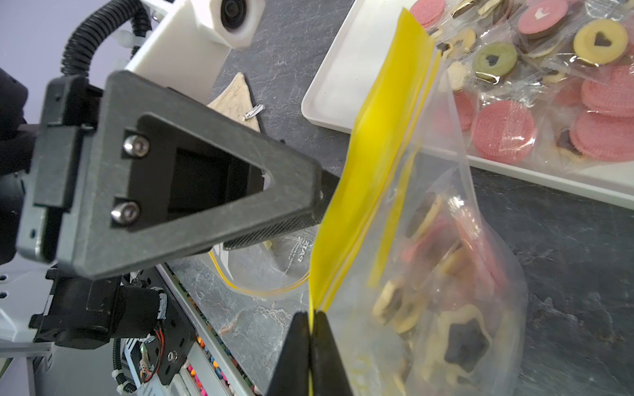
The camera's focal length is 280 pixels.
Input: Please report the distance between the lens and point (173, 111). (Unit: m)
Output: ~0.090 metres.
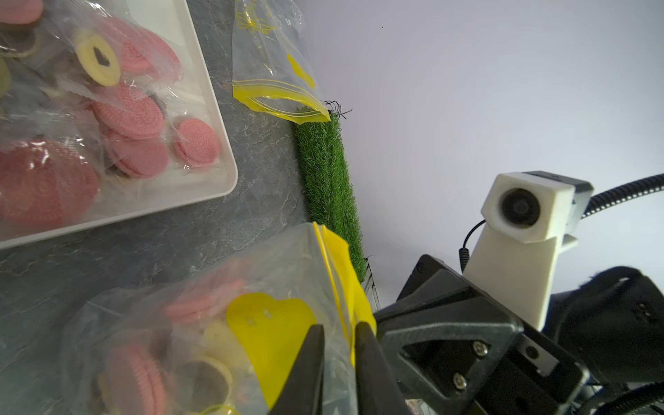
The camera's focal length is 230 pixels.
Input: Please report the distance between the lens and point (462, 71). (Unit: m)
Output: ~0.527 metres.
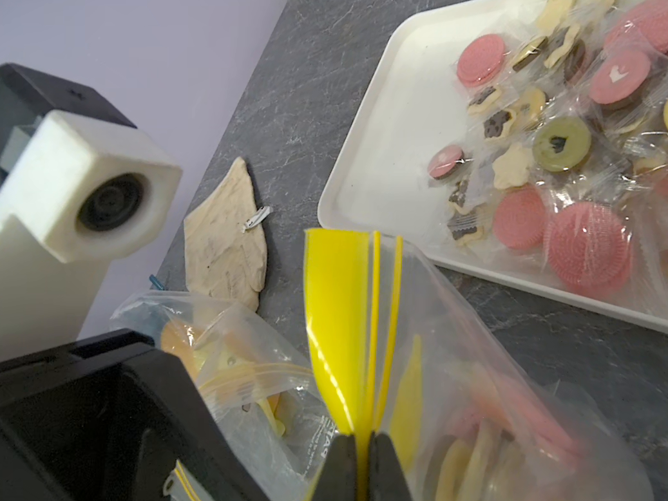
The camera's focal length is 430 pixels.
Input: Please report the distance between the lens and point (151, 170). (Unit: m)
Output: ~0.113 metres.
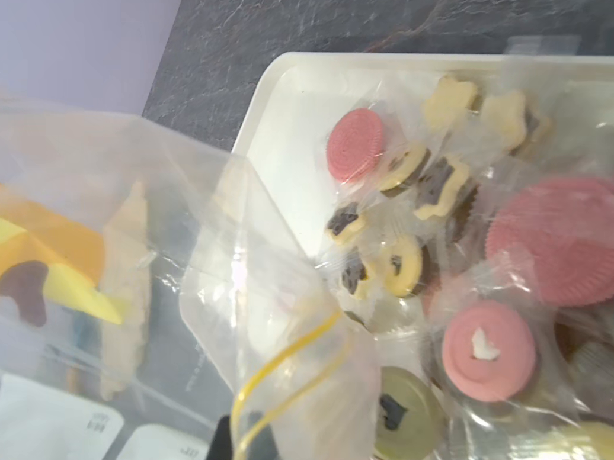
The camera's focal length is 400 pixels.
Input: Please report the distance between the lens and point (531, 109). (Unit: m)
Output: ~0.183 metres.
